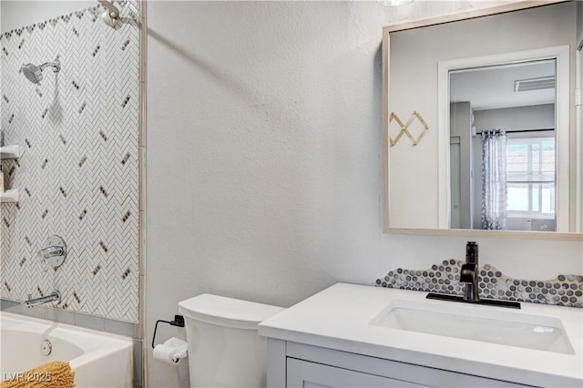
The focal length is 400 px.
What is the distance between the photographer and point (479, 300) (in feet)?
3.74

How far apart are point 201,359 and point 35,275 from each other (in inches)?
50.1

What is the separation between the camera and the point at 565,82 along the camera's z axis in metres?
1.11

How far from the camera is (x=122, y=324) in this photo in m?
1.82

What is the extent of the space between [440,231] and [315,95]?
2.09 feet

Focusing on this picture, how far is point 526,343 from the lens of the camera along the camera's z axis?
1.00 meters

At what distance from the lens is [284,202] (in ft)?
4.92

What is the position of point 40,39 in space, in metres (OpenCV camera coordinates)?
(-1.30, -0.80, 2.07)

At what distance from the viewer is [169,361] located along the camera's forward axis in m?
1.46

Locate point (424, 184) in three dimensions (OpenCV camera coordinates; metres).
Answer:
(0.42, -0.03, 1.27)

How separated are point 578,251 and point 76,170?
80.4 inches

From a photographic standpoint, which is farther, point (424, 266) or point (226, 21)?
point (226, 21)

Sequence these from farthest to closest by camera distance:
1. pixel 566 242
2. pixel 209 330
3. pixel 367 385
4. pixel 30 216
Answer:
pixel 30 216 → pixel 209 330 → pixel 566 242 → pixel 367 385

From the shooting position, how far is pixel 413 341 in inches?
32.8

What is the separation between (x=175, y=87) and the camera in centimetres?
173

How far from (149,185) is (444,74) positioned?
1271 millimetres

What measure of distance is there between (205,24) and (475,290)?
142cm

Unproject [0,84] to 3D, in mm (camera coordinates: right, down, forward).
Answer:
(-1610, -607, 2209)

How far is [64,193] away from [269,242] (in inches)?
45.4

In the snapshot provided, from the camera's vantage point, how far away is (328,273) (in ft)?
4.65

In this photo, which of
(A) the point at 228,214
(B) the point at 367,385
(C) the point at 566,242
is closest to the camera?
(B) the point at 367,385

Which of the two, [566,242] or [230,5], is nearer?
[566,242]

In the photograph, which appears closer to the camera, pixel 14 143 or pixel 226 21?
pixel 226 21
